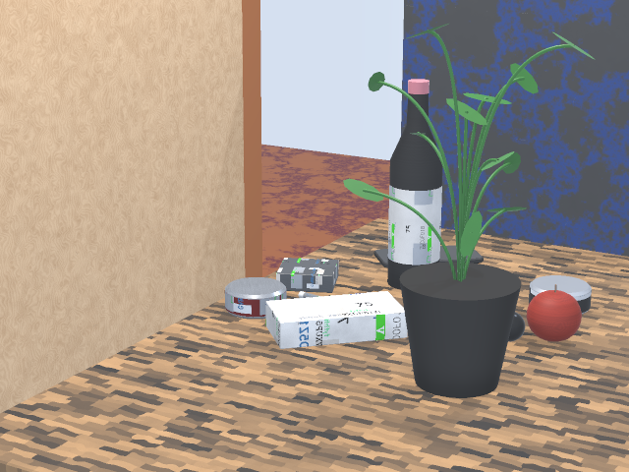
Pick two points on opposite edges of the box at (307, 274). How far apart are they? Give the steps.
Actual size ~ 8.8 cm
Edges: (276, 273), (337, 276)
Size in pixels = sqrt((337 - 276)**2 + (276 - 273)**2) = 61 px
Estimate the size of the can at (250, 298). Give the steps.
Actual size ~ 8.2 cm
Edges: (225, 298), (285, 298)
Size in pixels = 285 - 225 = 60 px
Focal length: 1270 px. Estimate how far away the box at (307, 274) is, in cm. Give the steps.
Depth = focal length * actual size / size in pixels = 1270 * 8.8 / 61 = 183.2 cm
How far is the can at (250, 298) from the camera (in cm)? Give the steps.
Depth = focal length * actual size / size in pixels = 1270 * 8.2 / 60 = 173.6 cm
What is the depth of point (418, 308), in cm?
145.8
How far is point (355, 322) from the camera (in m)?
1.644
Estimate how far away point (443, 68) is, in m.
2.215
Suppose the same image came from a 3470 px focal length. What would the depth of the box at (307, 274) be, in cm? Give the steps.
Depth = focal length * actual size / size in pixels = 3470 * 8.8 / 61 = 500.6 cm
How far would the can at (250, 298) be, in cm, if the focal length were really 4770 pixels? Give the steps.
Depth = focal length * actual size / size in pixels = 4770 * 8.2 / 60 = 651.9 cm
